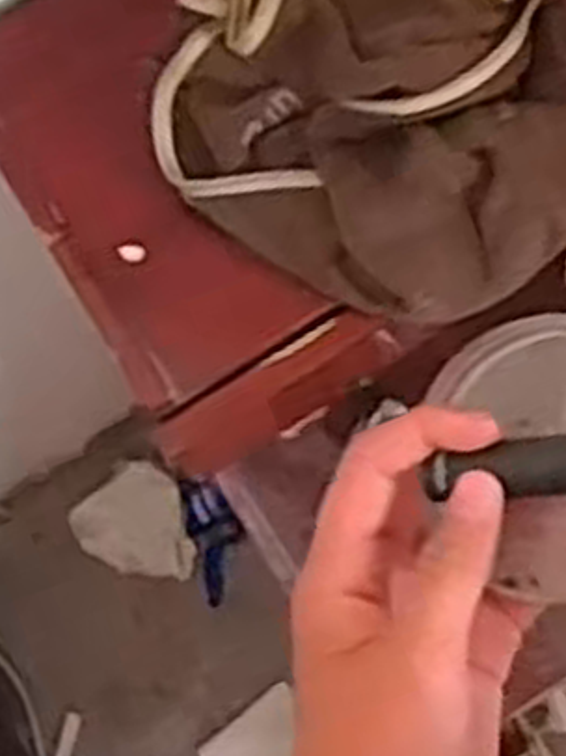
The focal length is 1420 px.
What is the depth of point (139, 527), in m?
1.272
